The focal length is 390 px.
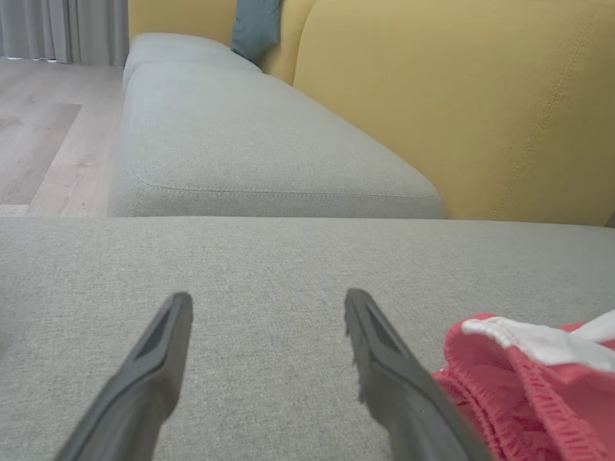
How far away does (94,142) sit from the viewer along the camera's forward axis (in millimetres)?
1568

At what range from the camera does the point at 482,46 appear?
73.7 cm

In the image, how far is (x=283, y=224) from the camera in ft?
1.378

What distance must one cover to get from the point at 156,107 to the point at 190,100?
0.270 feet

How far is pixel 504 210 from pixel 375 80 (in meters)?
0.507

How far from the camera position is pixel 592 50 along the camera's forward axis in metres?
0.606

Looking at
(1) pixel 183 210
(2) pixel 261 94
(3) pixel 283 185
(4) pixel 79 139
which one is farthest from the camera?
(4) pixel 79 139

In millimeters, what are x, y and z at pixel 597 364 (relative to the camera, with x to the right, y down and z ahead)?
(141, 65, 195)

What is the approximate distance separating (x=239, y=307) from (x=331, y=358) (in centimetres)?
7.2

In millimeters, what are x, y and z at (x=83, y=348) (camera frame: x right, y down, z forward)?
(-128, 67, 206)

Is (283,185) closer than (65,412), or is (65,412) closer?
(65,412)

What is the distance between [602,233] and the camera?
577 mm

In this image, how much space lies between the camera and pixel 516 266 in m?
0.399

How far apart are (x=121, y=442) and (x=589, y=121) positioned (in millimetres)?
770

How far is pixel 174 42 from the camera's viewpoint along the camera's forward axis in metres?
1.993

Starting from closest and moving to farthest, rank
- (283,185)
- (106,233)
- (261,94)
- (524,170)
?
(106,233) < (283,185) < (524,170) < (261,94)

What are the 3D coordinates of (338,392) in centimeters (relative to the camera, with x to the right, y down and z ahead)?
(1.8, 9.1, 21.5)

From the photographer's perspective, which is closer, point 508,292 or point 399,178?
point 508,292

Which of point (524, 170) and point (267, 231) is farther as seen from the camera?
point (524, 170)

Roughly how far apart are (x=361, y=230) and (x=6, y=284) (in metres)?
0.327

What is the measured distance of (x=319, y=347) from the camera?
24.3 centimetres

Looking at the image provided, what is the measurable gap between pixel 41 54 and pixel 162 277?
3.631 metres

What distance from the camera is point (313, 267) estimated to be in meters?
0.328
